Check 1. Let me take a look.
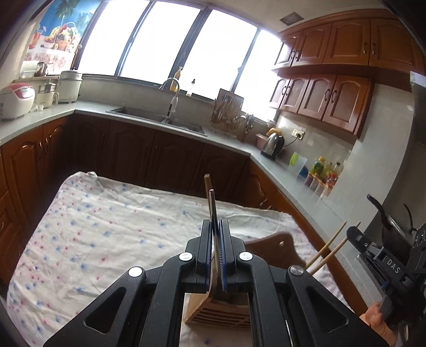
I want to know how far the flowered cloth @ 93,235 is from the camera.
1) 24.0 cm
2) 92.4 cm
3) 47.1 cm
1

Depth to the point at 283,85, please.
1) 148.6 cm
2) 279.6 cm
1

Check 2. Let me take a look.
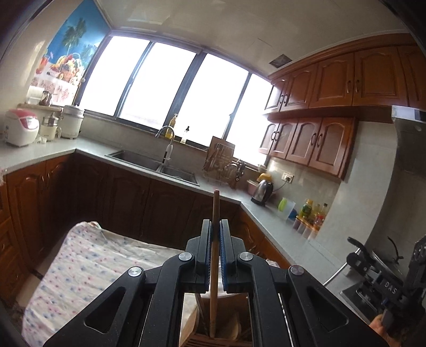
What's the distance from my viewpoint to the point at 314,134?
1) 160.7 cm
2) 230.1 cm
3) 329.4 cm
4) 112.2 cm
4

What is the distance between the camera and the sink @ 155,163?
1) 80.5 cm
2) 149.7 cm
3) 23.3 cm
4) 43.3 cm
2

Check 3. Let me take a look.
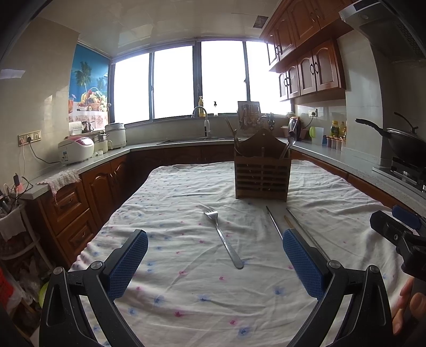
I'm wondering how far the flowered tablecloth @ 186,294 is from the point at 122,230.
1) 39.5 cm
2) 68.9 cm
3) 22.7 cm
3

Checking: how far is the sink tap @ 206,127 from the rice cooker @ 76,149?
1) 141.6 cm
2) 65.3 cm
1

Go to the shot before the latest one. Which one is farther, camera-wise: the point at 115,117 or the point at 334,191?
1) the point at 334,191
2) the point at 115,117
2

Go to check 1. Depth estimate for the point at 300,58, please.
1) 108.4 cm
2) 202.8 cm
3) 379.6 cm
1

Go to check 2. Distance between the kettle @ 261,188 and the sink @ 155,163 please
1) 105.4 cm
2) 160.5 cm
1

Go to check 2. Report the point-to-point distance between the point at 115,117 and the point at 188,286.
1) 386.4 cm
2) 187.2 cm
2

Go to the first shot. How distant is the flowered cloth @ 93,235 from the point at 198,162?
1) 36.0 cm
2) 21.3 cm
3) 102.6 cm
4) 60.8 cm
3

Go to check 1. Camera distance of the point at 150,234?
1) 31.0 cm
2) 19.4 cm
1

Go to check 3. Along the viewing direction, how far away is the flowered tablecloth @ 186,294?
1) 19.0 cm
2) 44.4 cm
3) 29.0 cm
1

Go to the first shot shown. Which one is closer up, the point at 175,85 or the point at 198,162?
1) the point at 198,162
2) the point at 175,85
1

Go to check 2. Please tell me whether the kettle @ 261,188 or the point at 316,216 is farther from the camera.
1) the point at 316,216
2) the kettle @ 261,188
2

